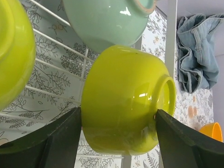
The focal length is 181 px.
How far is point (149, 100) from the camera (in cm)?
13.6
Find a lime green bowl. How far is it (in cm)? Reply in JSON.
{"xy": [128, 99], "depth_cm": 13.1}
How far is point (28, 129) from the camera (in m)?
0.193
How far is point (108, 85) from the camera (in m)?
0.136
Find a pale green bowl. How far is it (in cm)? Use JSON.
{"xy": [106, 11], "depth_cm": 17.9}
